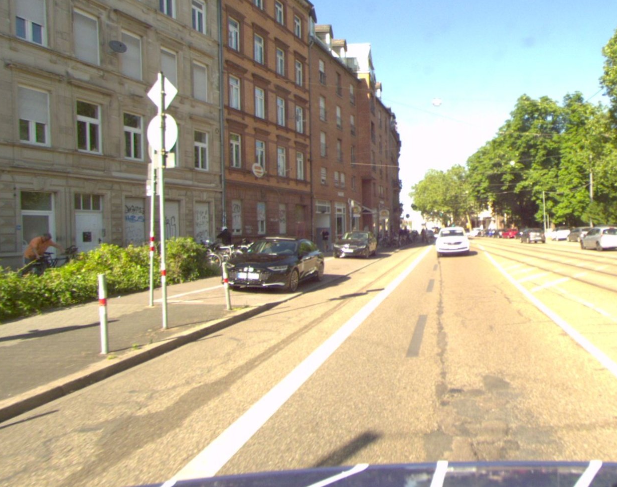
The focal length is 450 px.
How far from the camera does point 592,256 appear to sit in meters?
21.0

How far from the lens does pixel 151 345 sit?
25.3ft

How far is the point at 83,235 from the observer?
68.4 feet

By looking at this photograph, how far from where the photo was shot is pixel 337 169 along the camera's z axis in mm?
37662

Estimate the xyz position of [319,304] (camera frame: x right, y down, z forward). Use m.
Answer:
(0.41, 1.46, 11.46)

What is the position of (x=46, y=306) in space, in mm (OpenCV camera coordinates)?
(-4872, 1245, 11030)

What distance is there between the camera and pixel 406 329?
300 inches

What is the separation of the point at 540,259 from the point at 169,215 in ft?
58.9

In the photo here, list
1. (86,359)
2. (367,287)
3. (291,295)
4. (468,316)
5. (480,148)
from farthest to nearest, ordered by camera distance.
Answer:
(480,148), (367,287), (291,295), (468,316), (86,359)

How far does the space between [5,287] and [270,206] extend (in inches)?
763

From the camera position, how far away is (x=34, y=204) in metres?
20.2

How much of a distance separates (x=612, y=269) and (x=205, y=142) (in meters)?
20.6

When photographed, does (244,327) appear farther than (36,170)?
No

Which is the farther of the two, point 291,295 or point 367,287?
point 367,287

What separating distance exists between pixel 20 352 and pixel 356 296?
22.4ft

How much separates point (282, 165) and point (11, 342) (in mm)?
22534

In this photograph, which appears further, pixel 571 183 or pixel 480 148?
pixel 480 148

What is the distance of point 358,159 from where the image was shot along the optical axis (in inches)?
1649

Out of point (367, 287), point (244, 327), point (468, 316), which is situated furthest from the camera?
point (367, 287)

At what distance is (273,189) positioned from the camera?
30094 millimetres

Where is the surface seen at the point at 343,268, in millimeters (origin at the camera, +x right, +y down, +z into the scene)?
(1731, 1108, 20608)

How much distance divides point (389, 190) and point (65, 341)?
154 ft

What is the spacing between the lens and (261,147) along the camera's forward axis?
2981 centimetres
